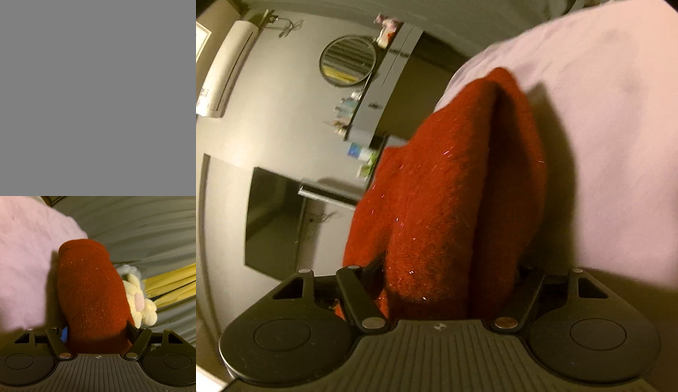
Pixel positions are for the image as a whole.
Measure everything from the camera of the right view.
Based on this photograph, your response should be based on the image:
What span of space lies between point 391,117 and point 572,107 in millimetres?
1672

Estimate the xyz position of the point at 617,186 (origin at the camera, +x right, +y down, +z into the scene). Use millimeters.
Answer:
(83, -8, 79)

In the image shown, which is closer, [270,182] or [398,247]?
[398,247]

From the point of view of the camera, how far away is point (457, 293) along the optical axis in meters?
0.079

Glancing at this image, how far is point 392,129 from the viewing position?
5.351ft

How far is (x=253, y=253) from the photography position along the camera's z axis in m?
1.449

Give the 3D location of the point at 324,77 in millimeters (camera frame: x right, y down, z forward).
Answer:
(-877, -977, 1362)

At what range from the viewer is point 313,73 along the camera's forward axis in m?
1.336

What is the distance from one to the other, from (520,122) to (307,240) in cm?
207.1

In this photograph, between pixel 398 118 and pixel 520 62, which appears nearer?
pixel 520 62

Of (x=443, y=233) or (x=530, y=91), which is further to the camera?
(x=530, y=91)

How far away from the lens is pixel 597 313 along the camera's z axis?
5.1 centimetres

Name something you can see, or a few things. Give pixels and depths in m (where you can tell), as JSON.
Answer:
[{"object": "round mirror", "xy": [348, 60]}, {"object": "dark screen", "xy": [287, 217], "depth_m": 1.549}]

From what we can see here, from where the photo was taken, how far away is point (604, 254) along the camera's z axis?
0.077 meters

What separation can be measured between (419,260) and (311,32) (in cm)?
208.3

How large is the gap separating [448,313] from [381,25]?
186.4 cm

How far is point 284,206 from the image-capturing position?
5.013 feet

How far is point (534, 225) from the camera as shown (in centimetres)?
9.8
